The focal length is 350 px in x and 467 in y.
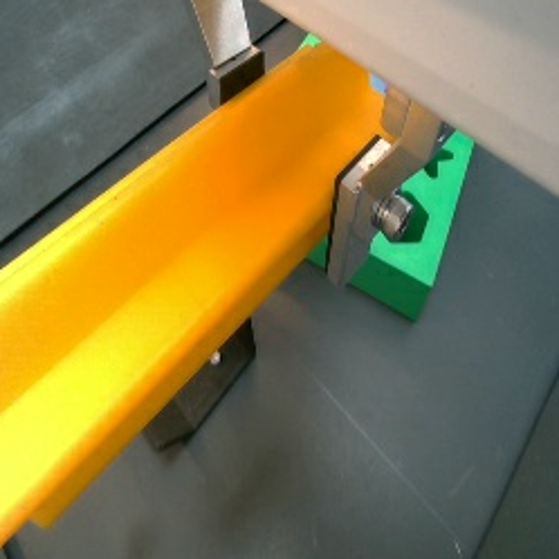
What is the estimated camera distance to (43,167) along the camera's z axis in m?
0.414

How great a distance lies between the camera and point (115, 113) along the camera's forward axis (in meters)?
0.449

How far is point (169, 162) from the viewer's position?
0.410 ft

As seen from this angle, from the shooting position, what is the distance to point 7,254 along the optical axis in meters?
0.397

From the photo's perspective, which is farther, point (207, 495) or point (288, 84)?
point (207, 495)

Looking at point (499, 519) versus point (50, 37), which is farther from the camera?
point (50, 37)

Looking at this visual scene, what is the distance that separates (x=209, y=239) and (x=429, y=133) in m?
0.078

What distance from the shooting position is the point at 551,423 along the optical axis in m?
0.287

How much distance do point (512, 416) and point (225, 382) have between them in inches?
9.91

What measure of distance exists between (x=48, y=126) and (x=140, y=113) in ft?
0.357

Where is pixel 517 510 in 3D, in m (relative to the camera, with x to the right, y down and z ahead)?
(0.176, 0.128, 0.260)

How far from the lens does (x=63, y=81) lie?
422 mm

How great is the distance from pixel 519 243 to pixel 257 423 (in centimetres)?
31.1

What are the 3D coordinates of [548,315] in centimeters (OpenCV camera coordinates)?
(26.1, 2.6, 34.1)

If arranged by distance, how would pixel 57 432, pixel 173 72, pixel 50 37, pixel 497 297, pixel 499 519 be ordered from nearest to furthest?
pixel 57 432
pixel 499 519
pixel 497 297
pixel 50 37
pixel 173 72

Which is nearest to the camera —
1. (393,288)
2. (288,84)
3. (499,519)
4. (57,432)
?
(57,432)

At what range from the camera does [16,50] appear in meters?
0.402

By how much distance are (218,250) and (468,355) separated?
0.287m

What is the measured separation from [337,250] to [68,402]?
0.328 feet

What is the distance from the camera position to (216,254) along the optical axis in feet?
0.419

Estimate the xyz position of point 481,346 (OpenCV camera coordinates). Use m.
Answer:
(0.190, 0.048, 0.331)

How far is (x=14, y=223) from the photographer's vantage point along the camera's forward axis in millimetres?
402
